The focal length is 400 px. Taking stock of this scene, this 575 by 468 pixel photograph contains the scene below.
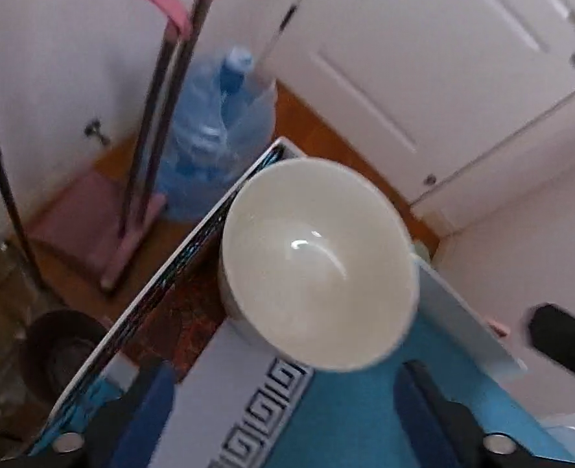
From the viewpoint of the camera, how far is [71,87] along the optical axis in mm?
655

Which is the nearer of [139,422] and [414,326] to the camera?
[139,422]

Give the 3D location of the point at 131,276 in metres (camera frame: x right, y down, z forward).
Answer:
(-0.391, 0.101, 0.943)

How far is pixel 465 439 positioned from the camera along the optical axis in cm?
7.6

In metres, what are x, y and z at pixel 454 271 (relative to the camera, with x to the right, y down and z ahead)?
(0.613, 0.127, 1.370)

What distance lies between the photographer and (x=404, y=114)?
4.172ft

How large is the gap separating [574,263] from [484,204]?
0.548 metres

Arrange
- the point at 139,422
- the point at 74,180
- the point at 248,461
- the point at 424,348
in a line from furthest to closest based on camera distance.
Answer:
the point at 74,180 → the point at 424,348 → the point at 248,461 → the point at 139,422

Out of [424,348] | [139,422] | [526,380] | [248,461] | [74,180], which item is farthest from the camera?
[74,180]

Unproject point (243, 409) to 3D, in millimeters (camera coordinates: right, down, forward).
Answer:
(-26, 102, 215)

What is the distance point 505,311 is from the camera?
96.2 cm

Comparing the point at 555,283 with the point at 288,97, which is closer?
the point at 555,283

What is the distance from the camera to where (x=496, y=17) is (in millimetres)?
897

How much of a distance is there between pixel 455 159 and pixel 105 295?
1182 millimetres

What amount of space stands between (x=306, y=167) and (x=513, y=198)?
131.8cm

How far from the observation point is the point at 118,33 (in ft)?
2.130

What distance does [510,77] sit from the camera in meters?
1.003

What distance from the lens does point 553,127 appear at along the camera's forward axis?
1.025m

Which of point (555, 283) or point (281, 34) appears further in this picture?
point (281, 34)

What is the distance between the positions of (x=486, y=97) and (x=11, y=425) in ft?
5.270

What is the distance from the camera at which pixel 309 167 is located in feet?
0.758

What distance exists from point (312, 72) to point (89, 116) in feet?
2.688

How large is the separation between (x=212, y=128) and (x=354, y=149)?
2.785 feet
